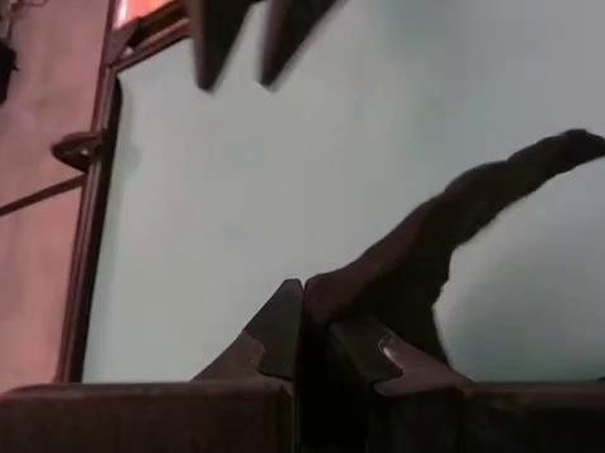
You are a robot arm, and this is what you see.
Out of point <88, 424> and point <17, 20>, which is closer in?
point <88, 424>
Camera distance of point <257, 282>?
about 36.2 cm
Estimate depth: point <363, 196>.
about 33.8 cm
Tell me the distance from the viewpoint to point <392, 86>.
about 35.9 cm
What's the depth to point <364, 349>?
about 6.9 cm
